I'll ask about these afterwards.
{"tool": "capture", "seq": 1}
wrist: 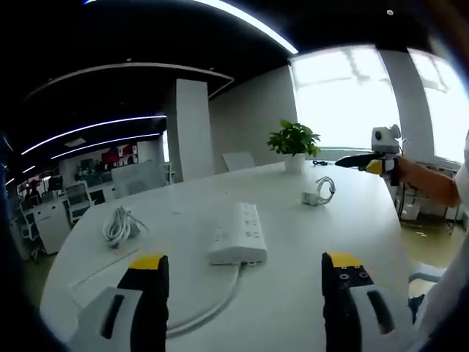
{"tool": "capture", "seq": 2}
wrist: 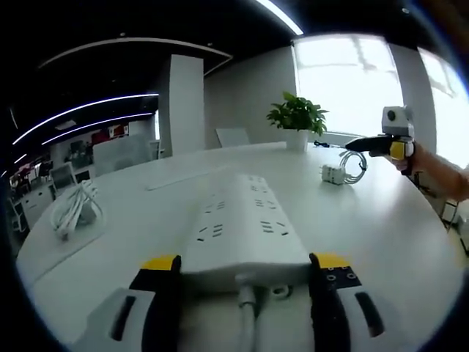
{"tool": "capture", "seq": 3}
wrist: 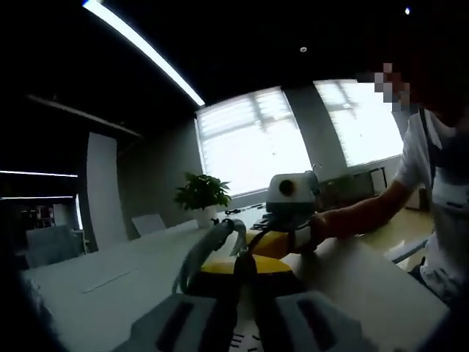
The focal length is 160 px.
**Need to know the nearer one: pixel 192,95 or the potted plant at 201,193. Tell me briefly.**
Going with the potted plant at 201,193.

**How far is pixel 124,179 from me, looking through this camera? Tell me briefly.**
328.9 centimetres, roughly.

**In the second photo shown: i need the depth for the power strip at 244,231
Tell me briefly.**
Around 12.1 centimetres.

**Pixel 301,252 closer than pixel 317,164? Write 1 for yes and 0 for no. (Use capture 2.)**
1

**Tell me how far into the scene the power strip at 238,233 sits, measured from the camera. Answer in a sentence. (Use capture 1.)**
The power strip at 238,233 sits about 25.9 centimetres away.

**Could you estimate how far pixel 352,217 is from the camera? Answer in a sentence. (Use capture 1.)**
It's roughly 31.6 centimetres from the lens.

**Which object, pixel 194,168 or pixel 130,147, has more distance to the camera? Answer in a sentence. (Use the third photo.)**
That would be pixel 130,147.

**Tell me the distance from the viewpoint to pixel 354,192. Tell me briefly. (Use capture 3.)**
Depth: 207.6 centimetres.

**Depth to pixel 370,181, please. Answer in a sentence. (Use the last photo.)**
That's 200.4 centimetres.

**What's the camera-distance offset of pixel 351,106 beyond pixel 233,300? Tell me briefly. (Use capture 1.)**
Around 159.7 centimetres, I think.

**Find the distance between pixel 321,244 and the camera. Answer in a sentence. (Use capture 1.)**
The camera is 24.2 centimetres from pixel 321,244.

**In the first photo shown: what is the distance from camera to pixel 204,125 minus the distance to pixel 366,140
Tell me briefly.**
158.3 centimetres, approximately.

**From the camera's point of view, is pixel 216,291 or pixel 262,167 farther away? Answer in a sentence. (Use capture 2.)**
Pixel 262,167 is farther.

